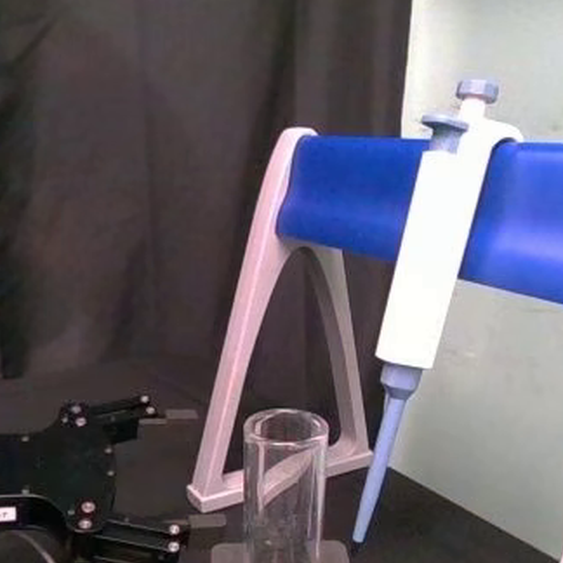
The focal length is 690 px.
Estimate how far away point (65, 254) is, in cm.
77.3
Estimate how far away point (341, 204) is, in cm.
42.1
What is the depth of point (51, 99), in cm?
70.7
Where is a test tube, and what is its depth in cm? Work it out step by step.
Position in the image: (294, 504)
Edges: (247, 556), (318, 556)
Size in the image = 318 - 247 = 71 px
Actual size ~ 1.5 cm
Distance = focal length * actual size / size in the image = 690 * 1.5 / 71 = 14.6 cm
